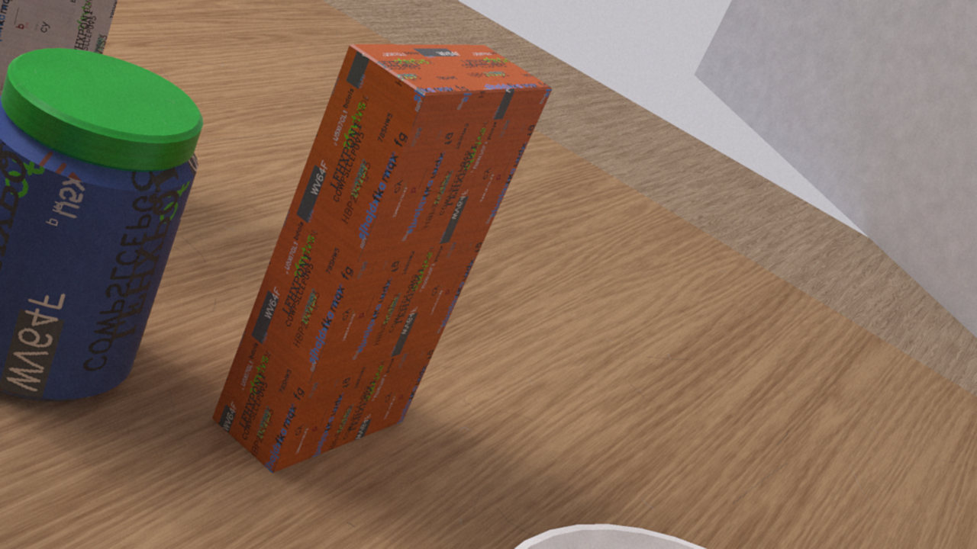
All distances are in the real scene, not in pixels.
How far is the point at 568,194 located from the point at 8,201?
529mm

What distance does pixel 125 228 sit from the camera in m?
0.45

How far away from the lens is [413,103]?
43.0 centimetres

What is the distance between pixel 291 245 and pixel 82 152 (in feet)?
0.28

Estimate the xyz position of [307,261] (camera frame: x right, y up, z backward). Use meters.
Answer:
(-0.069, 0.005, -0.469)

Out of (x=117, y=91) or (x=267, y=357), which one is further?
(x=267, y=357)

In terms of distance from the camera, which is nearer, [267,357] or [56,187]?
[56,187]

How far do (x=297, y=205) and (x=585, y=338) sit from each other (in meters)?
0.29

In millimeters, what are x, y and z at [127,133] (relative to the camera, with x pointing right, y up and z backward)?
(-126, 49, -432)

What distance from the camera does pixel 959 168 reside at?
4230 mm

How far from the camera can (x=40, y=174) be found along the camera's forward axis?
1.413 feet

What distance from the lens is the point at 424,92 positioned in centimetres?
42.7

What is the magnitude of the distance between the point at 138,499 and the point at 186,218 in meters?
0.23

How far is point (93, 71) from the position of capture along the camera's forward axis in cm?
46.5

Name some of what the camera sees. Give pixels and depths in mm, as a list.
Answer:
- jar [85, 216]: 438 mm

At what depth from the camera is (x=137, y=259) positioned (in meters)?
0.46

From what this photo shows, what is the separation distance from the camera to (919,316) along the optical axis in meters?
4.00

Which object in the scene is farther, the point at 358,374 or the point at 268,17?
the point at 268,17
